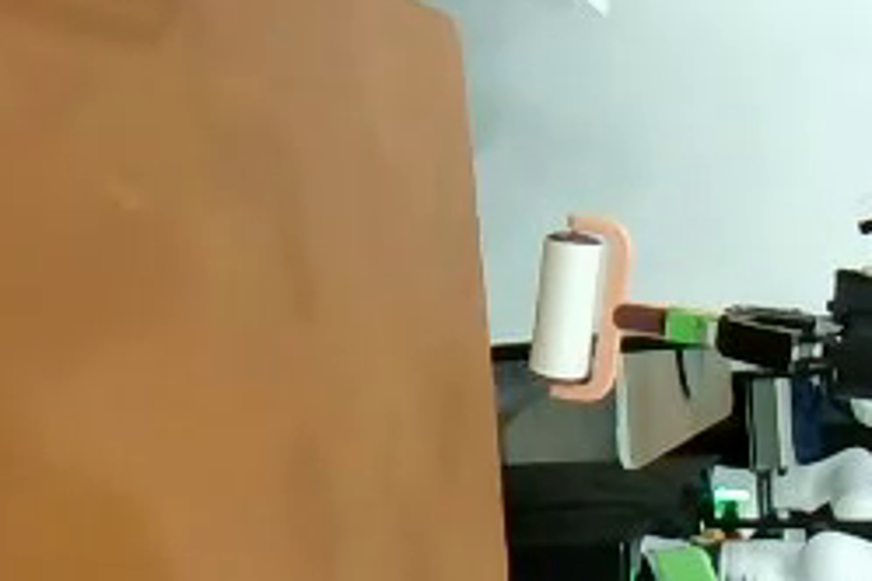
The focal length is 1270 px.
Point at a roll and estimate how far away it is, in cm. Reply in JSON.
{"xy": [572, 260], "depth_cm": 90.2}
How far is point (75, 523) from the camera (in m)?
0.651
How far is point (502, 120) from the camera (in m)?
2.176
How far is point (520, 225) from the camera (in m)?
2.162
